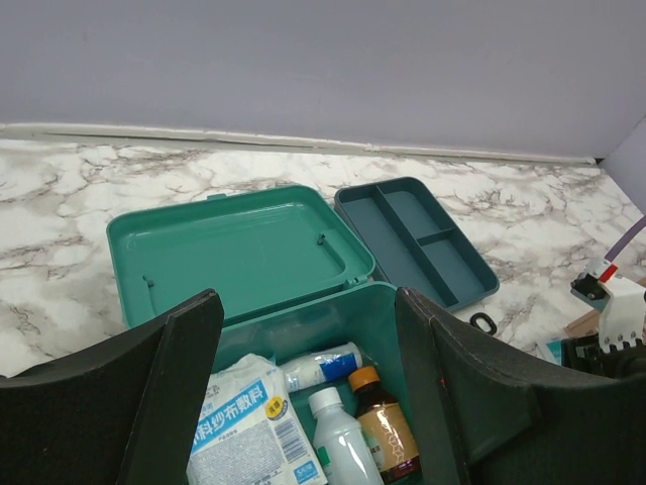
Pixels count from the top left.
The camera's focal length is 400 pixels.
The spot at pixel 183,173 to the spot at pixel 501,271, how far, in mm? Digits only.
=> 467
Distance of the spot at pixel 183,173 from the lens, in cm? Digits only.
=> 53.7
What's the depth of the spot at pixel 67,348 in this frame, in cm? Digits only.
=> 36.8
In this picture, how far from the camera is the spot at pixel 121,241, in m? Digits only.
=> 0.363
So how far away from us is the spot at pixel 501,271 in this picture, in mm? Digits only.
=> 566
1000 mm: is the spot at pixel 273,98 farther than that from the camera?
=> No.
